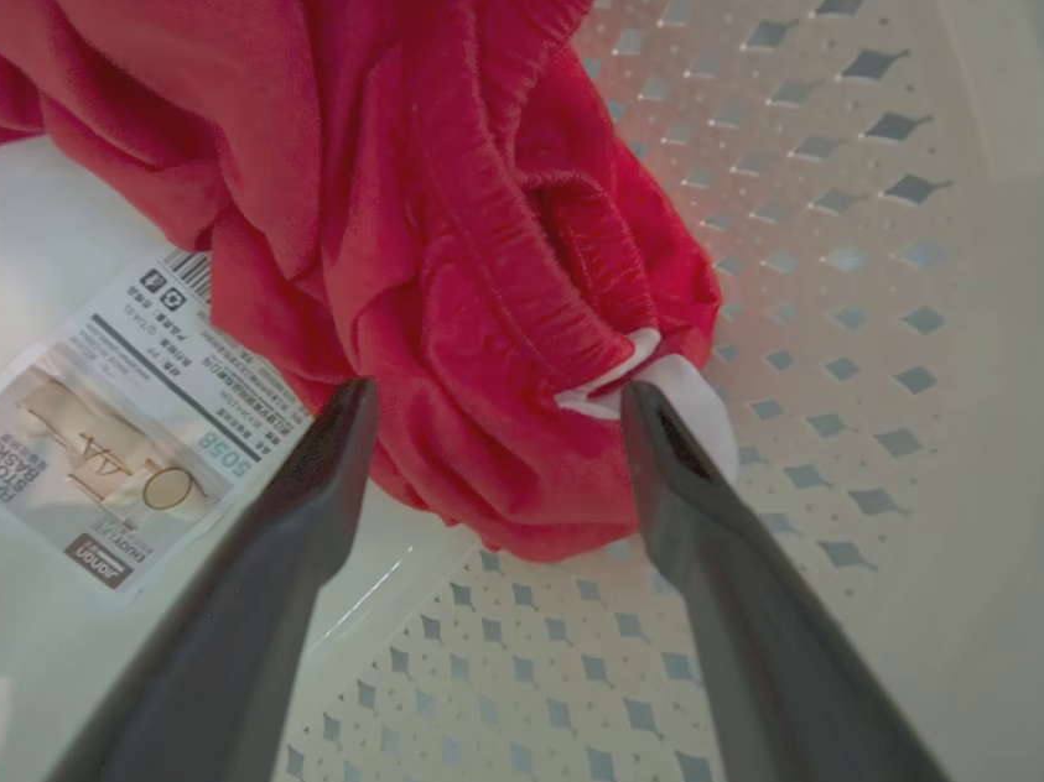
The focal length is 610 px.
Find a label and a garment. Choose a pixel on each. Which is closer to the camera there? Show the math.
Label: at (115, 442), depth ≈ 15.8 cm
Garment: at (325, 95), depth ≈ 11.3 cm
Compare the depths: 11.3 < 15.8
Closer: garment
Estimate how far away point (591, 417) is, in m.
0.125
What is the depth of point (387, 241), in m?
0.118
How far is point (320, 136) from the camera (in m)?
0.116
